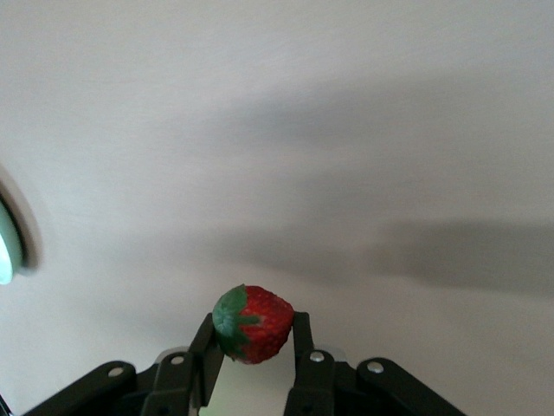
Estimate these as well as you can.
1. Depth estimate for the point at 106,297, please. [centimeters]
~41.3 centimeters
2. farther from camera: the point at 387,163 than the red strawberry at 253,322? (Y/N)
Y
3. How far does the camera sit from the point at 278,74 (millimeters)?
~196 millimeters
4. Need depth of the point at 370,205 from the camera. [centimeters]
~20.1 centimeters
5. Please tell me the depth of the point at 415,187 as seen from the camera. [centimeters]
~18.4 centimeters
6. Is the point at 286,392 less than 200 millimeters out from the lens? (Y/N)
N
